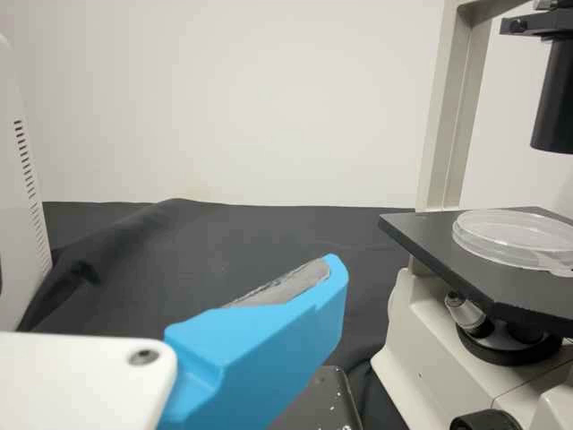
I want to know how far the point at 25,231 is from the camera. (in inches) A rough figure will do. Write numbers in words.
Answer: Nineteen inches.
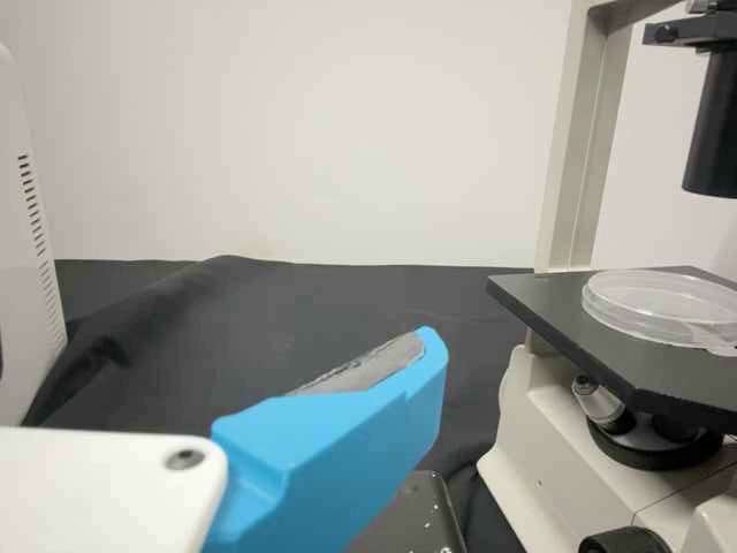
I want to know how far the point at 93,249 is from the camera. (in inches) A rough figure will do. Write numbers in words.
Answer: Thirty-nine inches.
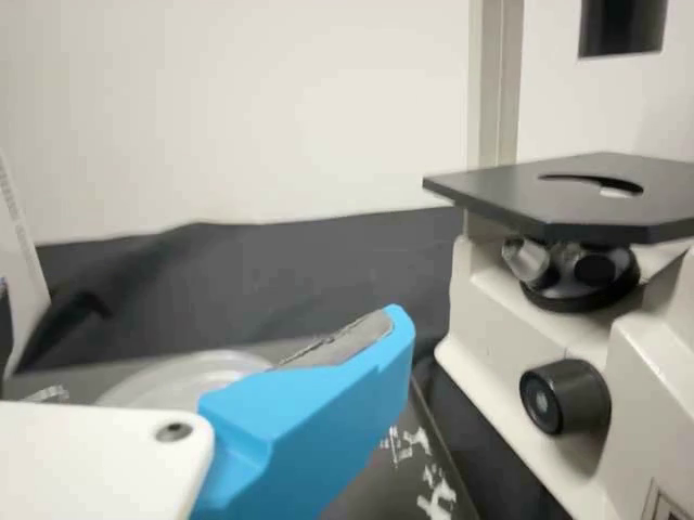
I want to know how far the point at 35,167 is from the camera. (in inches) A rough figure will do. Write numbers in words.
Answer: Thirty-eight inches.
